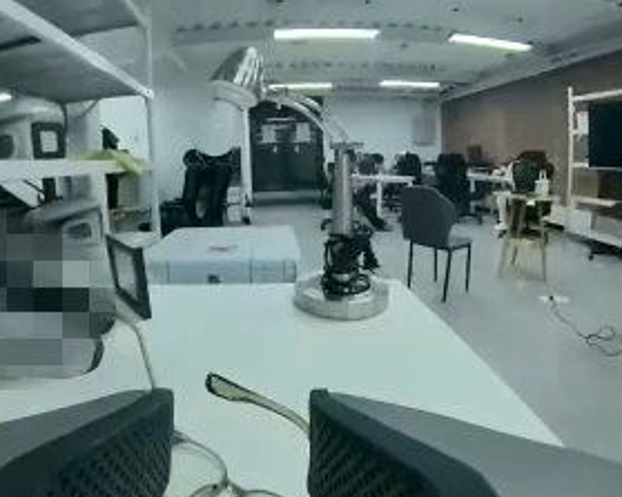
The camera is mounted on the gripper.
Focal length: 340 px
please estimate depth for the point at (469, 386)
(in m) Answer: 0.339
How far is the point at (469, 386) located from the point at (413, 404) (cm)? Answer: 7.1
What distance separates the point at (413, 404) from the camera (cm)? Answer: 31.7
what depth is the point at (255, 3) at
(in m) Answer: 3.165
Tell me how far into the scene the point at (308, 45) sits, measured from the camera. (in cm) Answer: 411.0
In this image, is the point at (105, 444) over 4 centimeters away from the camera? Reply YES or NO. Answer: YES
